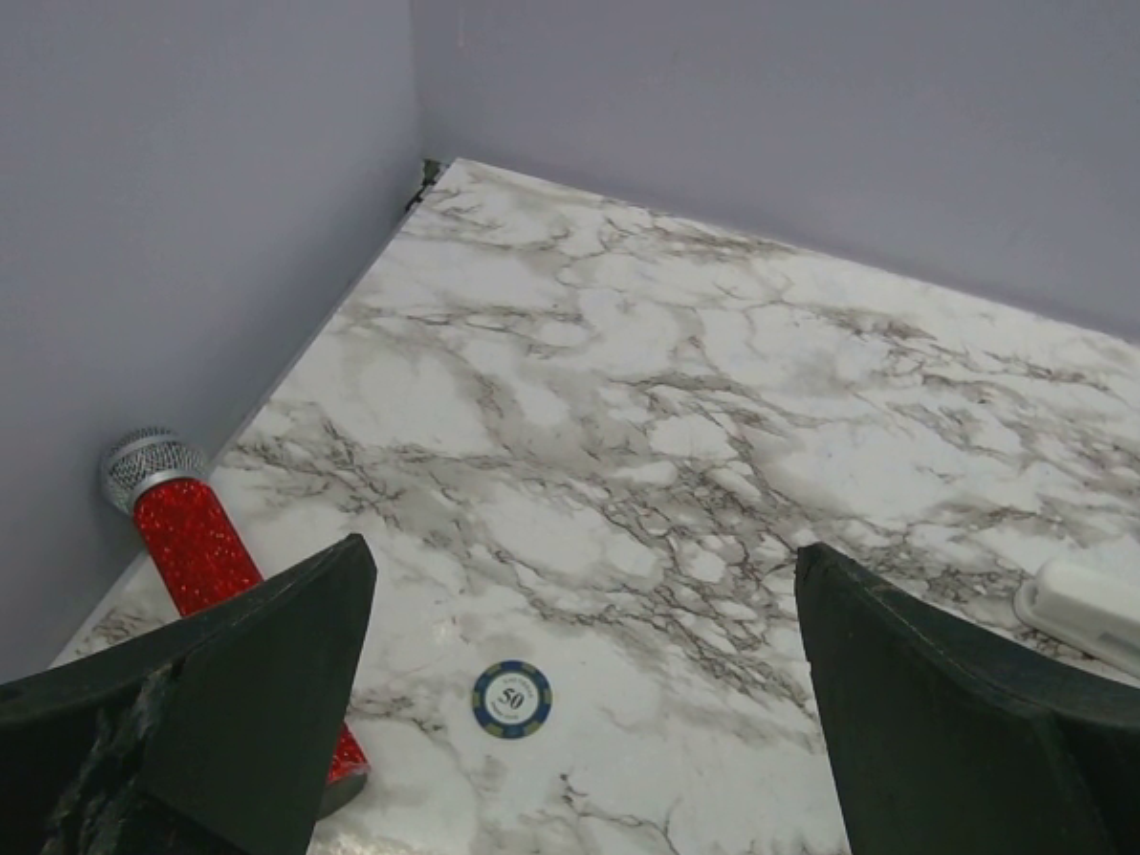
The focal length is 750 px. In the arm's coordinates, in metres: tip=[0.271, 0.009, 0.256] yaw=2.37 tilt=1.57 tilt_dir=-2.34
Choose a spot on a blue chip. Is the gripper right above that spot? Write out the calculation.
Blue chip: at (513, 693)
Where the gripper would land: (522, 853)
Error right in the image ≈ -0.010 m
Error up in the image ≈ 0.074 m
Image right, in the arm's axes = (cos(yaw), sin(yaw)) = (cos(2.37), sin(2.37)) = (-0.717, 0.697)
Image up, in the arm's axes = (-sin(yaw), cos(yaw)) = (-0.697, -0.717)
Move = error right × image right + error up × image up = -0.010 × (-0.717, 0.697) + 0.074 × (-0.697, -0.717) = (-0.044, -0.060) m
New position = tip + move = (0.271, 0.009) + (-0.044, -0.060) = (0.227, -0.051) m
Length of the move = √((-0.044)² + (-0.060)²) = 0.074 m
Lined up (within 0.02 m)? 0.074 ≥ 0.02, so no
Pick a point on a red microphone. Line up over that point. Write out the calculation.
Red microphone: at (152, 469)
Where the gripper would land: (522, 853)
Error right in the image ≈ -0.206 m
Error up in the image ≈ 0.163 m
Image right, in the arm's axes = (cos(yaw), sin(yaw)) = (cos(2.37), sin(2.37)) = (-0.717, 0.697)
Image up, in the arm's axes = (-sin(yaw), cos(yaw)) = (-0.697, -0.717)
Move = error right × image right + error up × image up = -0.206 × (-0.717, 0.697) + 0.163 × (-0.697, -0.717) = (0.034, -0.260) m
New position = tip + move = (0.271, 0.009) + (0.034, -0.260) = (0.305, -0.251) m
Length of the move = √(0.034² + (-0.260)²) = 0.262 m
Lined up to begin with (within 0.02 m)? 0.262 ≥ 0.02, so no
